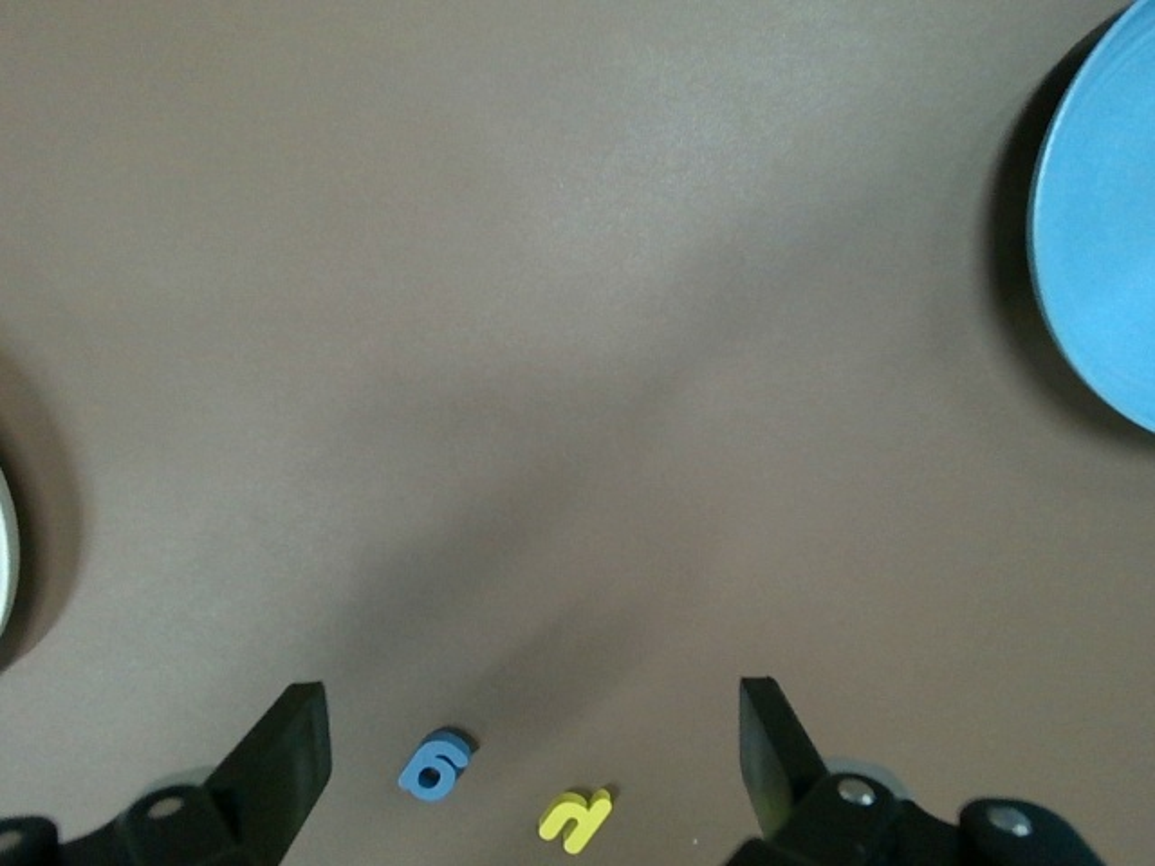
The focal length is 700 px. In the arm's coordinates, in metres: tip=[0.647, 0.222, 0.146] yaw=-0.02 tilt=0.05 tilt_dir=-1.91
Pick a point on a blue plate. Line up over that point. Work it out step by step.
Blue plate: at (1092, 197)
Where the gripper would land: (559, 515)
Gap right in the picture: about 0.223 m
Gap up in the picture: about 0.132 m
Picture right, in the arm's axes = (cos(yaw), sin(yaw)) = (cos(-0.02), sin(-0.02)) = (1.000, -0.020)
Picture up, in the arm's axes = (-sin(yaw), cos(yaw)) = (0.020, 1.000)
Move = gap right * picture right + gap up * picture up = 0.223 * (1.000, -0.020) + 0.132 * (0.020, 1.000) = (0.226, 0.128) m
Goal = tip + move = (0.647, 0.222) + (0.226, 0.128) = (0.873, 0.350) m
Length of the move = sqrt(0.226^2 + 0.128^2) = 0.260 m
Lined up before the move (within 0.02 m)? 0.260 >= 0.02, so no
